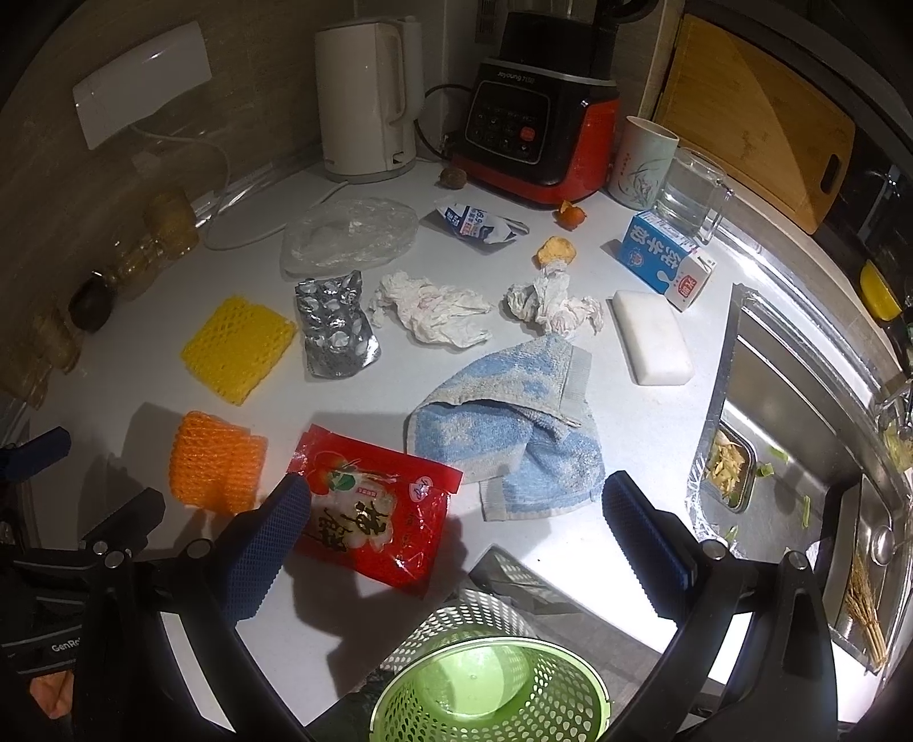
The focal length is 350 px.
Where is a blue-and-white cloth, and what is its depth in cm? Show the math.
Pixel: (512, 421)
Edge pixels: (406, 442), (593, 420)
Apparent size = sqrt((593 - 406)^2 + (442 - 420)^2) = 188 px
Physical size: about 13.3 cm
Distance = focal length * physical size / apparent size = 350 * 13.3 / 188 = 24.8 cm
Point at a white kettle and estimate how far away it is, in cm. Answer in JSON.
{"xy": [366, 145], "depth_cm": 40.1}
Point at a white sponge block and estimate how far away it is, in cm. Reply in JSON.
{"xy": [651, 336], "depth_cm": 28.5}
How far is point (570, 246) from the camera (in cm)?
36.0
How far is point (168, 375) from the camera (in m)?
0.27
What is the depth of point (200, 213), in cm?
39.6
